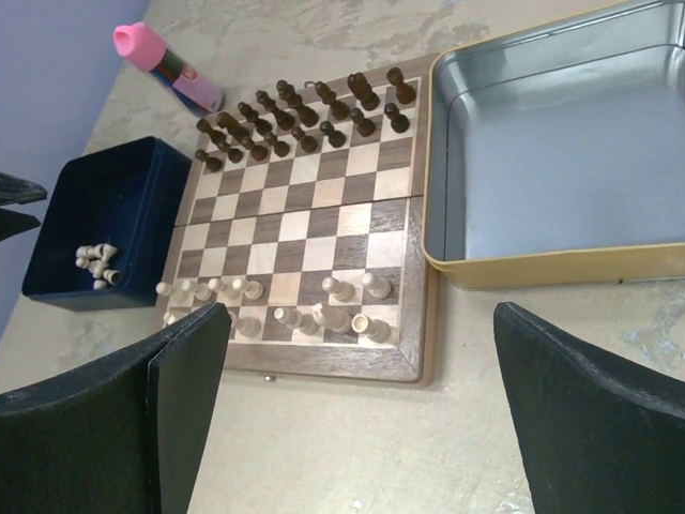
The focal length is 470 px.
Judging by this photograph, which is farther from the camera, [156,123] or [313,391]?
[156,123]

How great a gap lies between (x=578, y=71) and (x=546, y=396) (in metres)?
0.342

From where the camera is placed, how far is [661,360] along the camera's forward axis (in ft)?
0.890

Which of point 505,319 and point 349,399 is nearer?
point 505,319

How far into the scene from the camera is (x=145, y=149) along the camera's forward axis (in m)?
0.556

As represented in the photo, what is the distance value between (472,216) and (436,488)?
8.00 inches

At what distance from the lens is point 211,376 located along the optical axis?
13.3 centimetres

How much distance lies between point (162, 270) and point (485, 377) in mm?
347

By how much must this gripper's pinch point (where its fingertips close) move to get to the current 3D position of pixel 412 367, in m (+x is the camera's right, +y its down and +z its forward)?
(0.044, 0.060, 0.173)

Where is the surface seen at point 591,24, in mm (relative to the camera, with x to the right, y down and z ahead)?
(179, -168, 326)

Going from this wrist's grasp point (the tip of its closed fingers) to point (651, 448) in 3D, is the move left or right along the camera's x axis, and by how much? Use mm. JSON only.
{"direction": "right", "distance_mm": 40}

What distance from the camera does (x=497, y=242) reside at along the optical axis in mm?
351

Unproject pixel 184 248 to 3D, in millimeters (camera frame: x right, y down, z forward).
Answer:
(-161, -8, 485)

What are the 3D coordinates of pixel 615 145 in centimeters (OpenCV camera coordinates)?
(20.1, -8.2, 33.2)

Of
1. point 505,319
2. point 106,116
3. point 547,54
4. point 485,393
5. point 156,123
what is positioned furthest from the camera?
point 106,116

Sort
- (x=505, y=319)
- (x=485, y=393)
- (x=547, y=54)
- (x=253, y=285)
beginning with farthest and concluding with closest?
1. (x=253, y=285)
2. (x=547, y=54)
3. (x=485, y=393)
4. (x=505, y=319)

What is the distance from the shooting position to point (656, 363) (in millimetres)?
272

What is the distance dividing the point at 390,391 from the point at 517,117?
0.245m

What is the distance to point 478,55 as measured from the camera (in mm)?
363

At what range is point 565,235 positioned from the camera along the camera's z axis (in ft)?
1.072

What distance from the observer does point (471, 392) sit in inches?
12.63

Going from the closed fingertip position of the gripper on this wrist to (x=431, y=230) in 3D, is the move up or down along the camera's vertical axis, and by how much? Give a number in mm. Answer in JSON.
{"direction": "up", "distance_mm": 36}

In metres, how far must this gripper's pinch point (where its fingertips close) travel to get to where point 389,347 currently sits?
0.195

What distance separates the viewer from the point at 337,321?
0.343 metres

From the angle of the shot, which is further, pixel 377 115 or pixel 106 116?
pixel 106 116

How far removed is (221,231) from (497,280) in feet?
0.899

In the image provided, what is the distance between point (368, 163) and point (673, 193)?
229 millimetres
